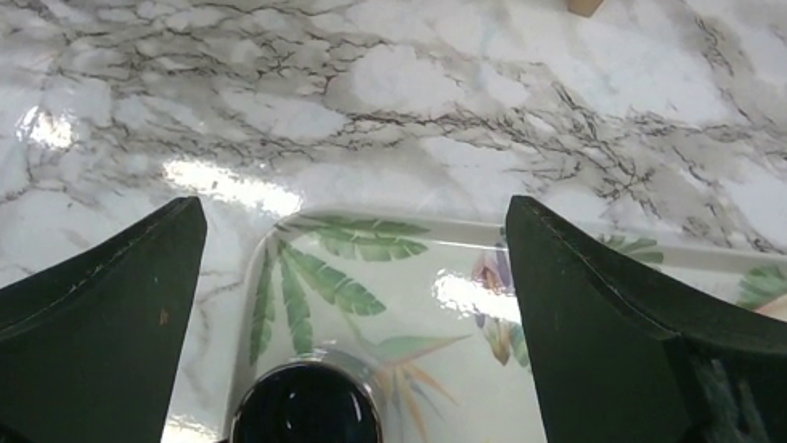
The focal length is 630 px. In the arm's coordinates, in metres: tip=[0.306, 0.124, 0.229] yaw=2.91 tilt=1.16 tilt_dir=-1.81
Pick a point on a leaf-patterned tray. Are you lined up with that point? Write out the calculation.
Leaf-patterned tray: at (411, 296)
Going straight down, the gripper lands at: (366, 275)
Offset right in the picture ≈ 0.025 m
Offset up in the picture ≈ -0.011 m
Picture right, in the arm's axes = (cos(yaw), sin(yaw)) = (cos(2.91), sin(2.91)) = (-0.973, 0.230)
Picture up, in the arm's axes = (-sin(yaw), cos(yaw)) = (-0.230, -0.973)
Move = offset right * picture right + offset up * picture up = 0.025 * (-0.973, 0.230) + (-0.011) * (-0.230, -0.973) = (-0.022, 0.016) m
Target = tip + move = (0.306, 0.124) + (-0.022, 0.016) = (0.284, 0.140) m
Length of the move = sqrt((-0.022)^2 + 0.016^2) = 0.027 m
Lined up (within 0.02 m)? 0.027 >= 0.02, so no
